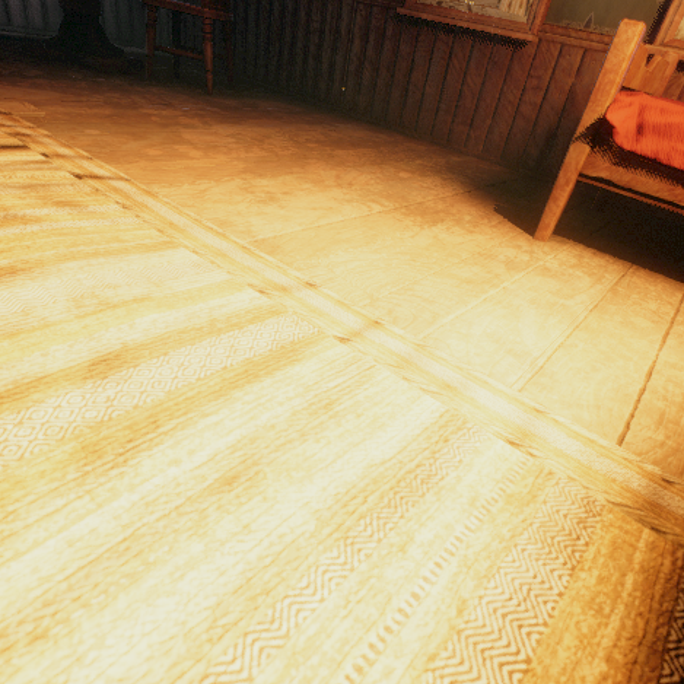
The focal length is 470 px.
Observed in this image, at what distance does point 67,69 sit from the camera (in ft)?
11.5

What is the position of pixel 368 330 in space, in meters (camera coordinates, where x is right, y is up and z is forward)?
(0.07, 0.03, 1.12)

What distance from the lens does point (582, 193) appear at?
123 inches

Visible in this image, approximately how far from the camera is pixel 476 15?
10.5ft

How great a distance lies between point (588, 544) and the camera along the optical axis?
68 cm

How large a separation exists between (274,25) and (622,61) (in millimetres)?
3581

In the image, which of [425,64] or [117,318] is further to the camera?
[425,64]

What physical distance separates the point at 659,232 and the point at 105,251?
2.82 m

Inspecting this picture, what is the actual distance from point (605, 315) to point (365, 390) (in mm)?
1048

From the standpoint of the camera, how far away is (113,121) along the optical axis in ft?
8.19

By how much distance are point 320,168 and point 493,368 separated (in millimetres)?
1722

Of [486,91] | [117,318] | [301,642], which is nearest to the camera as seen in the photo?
[301,642]

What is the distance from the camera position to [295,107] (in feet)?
13.0

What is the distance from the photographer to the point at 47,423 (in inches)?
28.2

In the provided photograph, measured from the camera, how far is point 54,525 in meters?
0.58

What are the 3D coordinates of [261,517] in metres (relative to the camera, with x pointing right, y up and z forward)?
(-0.11, -0.24, 0.63)

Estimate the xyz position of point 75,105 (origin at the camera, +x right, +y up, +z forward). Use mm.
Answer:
(-1410, 1250, 2639)

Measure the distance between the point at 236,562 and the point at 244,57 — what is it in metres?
5.15

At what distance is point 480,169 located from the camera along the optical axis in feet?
10.4

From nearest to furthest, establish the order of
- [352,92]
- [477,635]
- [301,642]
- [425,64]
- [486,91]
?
1. [301,642]
2. [477,635]
3. [486,91]
4. [425,64]
5. [352,92]

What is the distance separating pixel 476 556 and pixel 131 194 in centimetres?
152

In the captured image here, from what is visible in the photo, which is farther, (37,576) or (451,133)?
(451,133)

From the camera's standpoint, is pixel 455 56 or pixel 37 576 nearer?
pixel 37 576
